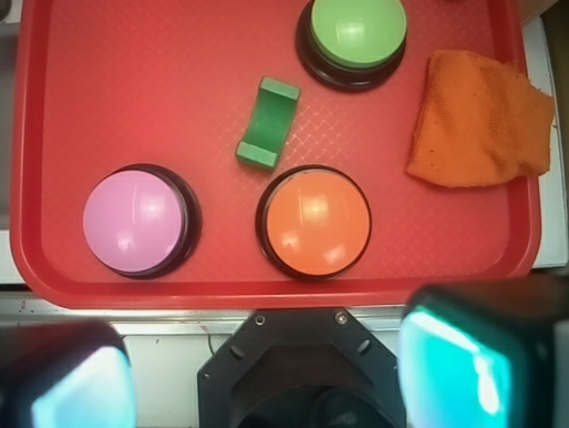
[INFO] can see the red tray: YES
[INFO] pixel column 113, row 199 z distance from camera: 9.4 in
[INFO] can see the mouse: NO
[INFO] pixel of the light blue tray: not in frame
